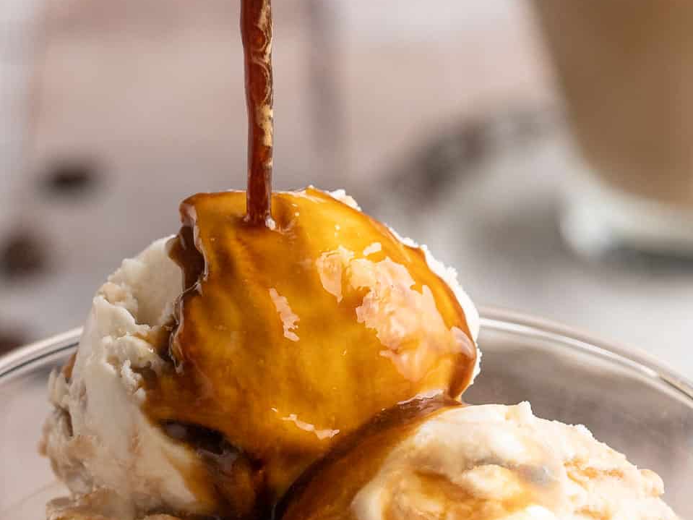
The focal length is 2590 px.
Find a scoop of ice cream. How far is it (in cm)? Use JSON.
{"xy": [250, 354], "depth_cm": 28.3}
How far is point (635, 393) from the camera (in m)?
0.312
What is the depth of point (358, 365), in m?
0.285
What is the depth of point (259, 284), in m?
0.284
